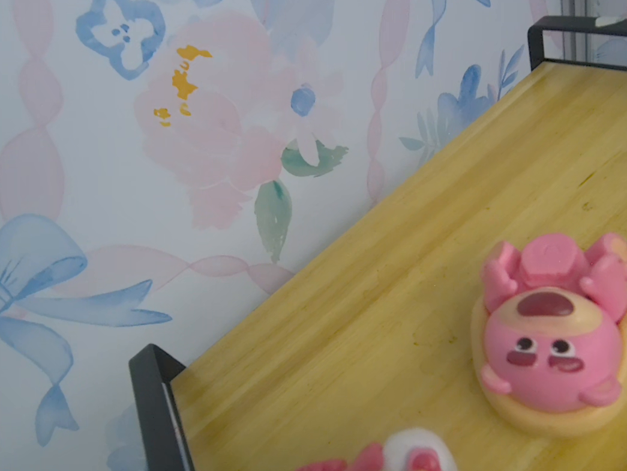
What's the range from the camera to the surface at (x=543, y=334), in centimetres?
~10.0 centimetres.

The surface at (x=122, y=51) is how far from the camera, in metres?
~0.372 metres.

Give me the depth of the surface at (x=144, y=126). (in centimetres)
~39.3 centimetres.

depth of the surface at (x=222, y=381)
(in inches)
~7.9 inches.

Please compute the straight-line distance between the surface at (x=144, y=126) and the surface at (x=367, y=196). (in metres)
~0.265 metres.

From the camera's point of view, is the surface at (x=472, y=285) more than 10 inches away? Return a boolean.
False

